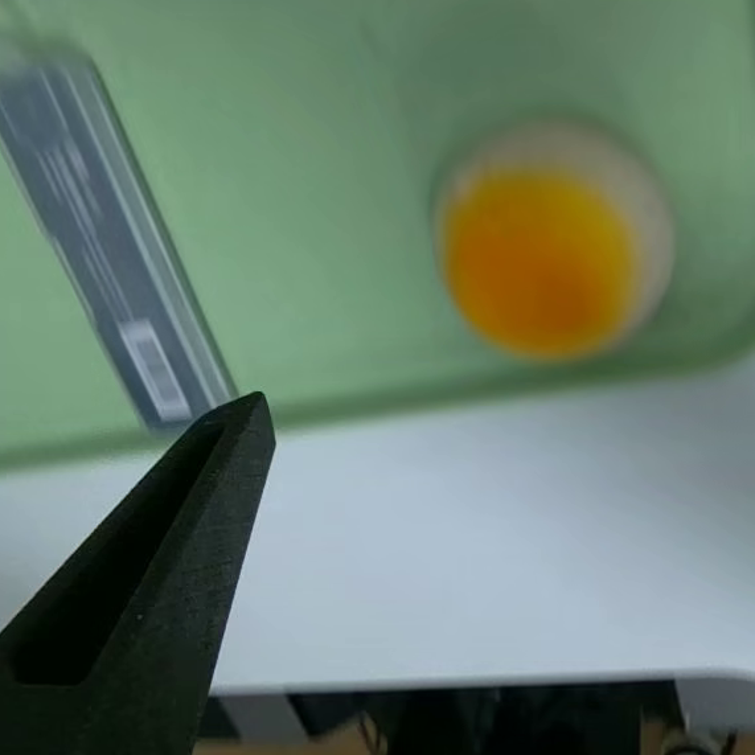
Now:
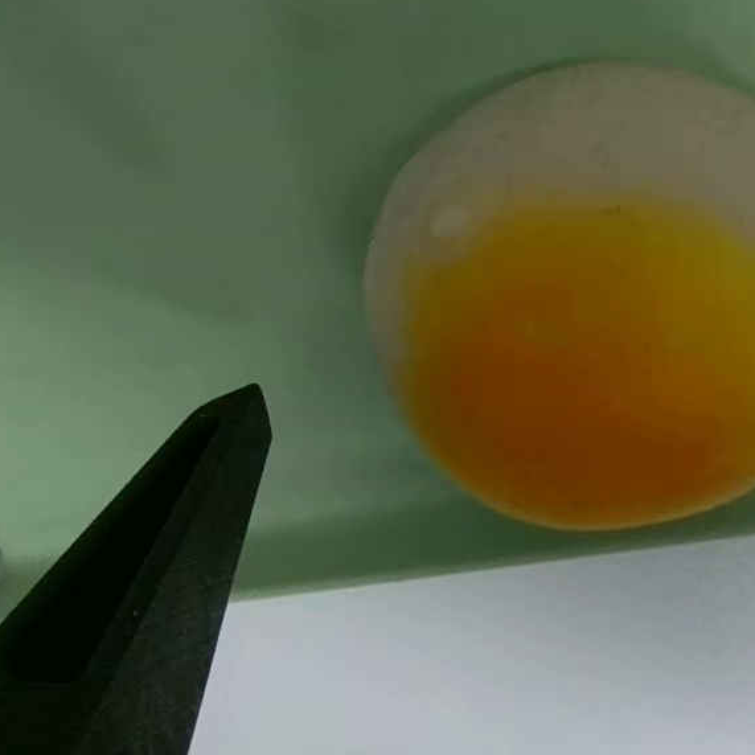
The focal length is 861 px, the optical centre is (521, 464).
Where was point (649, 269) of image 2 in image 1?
[542, 200]
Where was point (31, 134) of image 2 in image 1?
[293, 159]
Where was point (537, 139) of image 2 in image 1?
[503, 151]
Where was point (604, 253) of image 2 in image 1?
[523, 193]
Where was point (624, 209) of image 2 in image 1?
[532, 175]
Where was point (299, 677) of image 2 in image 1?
[397, 512]
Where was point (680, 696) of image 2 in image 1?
[640, 545]
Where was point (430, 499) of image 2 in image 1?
[473, 371]
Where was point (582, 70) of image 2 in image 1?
[532, 125]
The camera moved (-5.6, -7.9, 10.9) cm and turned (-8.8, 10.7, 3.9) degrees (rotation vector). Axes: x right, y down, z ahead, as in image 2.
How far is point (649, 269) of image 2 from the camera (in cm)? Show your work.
Same point in image 1: (542, 200)
Lens distortion: small
Corrected for the turn = (542, 200) rotated by (8.8, -10.7, -3.9) degrees = (352, 46)
Shift in x = 352 - 649 = -297 px
Pixels from centre = 352 - 521 = -169 px
Depth = (focal length * move right - pixels from centre * move ahead) / shift = (861 * (-5.6) - (-169) * 10.9) / (-297) = (-4821.6 - (-1842.1)) / (-297) = -2979.5 / (-297) = 10.0 cm
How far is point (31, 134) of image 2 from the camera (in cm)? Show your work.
Same point in image 1: (293, 159)
Lens distortion: small
Corrected for the turn = (293, 159) rotated by (8.8, -10.7, -3.9) degrees = (56, -6)
Shift in y = -6 - 134 = -140 px
Pixels from centre = -6 - 464 = -470 px
Depth = (focal length * move down - pixels from centre * move ahead) / shift = (861 * (-7.9) - (-470) * 10.9) / (-140) = (-6801.9 - (-5123)) / (-140) = -1678.9 / (-140) = 12.0 cm
